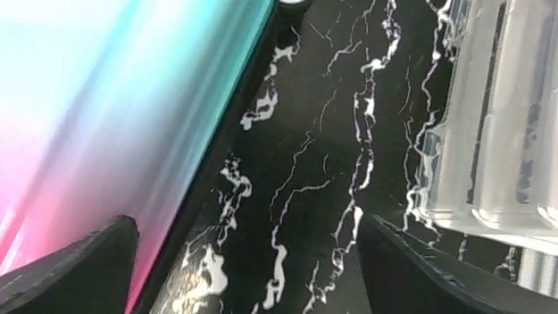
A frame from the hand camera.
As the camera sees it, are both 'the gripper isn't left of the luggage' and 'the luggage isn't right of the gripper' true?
Yes.
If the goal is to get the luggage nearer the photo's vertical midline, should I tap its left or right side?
Left.
